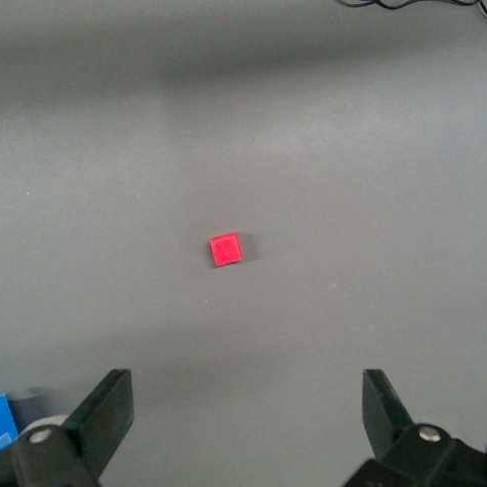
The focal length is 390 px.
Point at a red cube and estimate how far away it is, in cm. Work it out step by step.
Position in the image: (225, 246)
Edges: (222, 236), (229, 263)
Span in pixels = sqrt((229 - 222)^2 + (263 - 236)^2) = 28 px
Real span: about 4.1 cm
Depth = focal length * real span / span in pixels = 390 * 4.1 / 28 = 57.1 cm
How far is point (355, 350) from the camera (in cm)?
60.1
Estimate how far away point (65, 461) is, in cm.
9.1
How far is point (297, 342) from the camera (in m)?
0.59
